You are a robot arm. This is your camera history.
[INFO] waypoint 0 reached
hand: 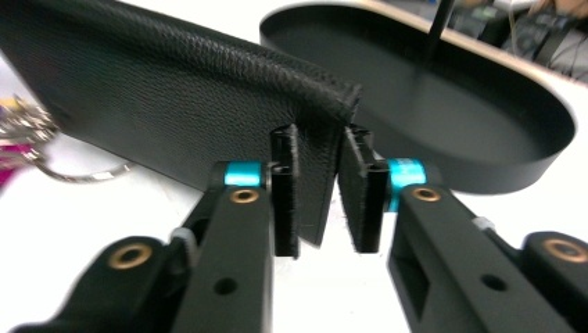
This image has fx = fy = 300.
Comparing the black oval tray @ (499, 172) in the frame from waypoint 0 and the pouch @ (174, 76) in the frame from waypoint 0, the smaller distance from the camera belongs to the pouch.
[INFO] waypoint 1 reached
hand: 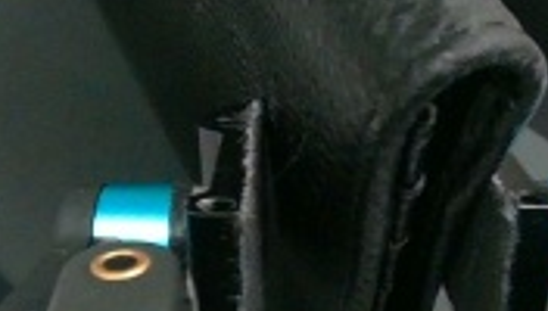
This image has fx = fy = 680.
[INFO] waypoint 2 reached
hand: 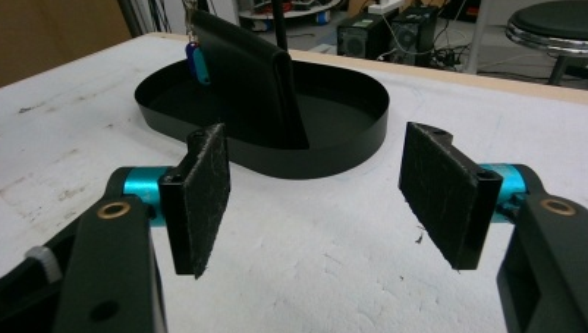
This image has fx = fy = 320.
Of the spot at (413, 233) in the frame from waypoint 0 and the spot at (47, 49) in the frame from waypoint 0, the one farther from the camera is the spot at (47, 49) in the frame from waypoint 0.
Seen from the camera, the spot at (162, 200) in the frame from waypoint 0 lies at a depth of 18.5 centimeters.
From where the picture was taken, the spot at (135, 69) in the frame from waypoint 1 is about 19.5 centimeters away.
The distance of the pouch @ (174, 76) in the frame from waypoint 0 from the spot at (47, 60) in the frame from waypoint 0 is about 7.8 centimeters.
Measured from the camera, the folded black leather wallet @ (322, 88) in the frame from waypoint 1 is 8.7 centimeters away.
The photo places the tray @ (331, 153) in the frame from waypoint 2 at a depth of 24.2 centimeters.
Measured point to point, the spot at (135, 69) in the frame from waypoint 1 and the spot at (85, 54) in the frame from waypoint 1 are 1.7 centimeters apart.
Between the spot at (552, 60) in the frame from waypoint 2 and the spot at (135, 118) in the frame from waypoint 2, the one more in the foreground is the spot at (135, 118) in the frame from waypoint 2.
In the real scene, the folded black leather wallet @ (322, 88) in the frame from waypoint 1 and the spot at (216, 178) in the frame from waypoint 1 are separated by 1.8 centimeters, point to point.
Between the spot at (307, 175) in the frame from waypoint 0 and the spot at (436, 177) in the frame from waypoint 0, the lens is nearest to the spot at (436, 177) in the frame from waypoint 0.
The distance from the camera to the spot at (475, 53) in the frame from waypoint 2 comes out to 156.5 centimeters.
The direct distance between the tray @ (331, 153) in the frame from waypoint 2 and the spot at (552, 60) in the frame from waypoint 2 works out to 212.8 centimeters.
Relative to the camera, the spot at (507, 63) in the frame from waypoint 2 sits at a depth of 179.7 centimeters.
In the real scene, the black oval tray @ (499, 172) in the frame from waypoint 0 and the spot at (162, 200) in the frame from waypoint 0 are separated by 20.4 centimeters, point to point.
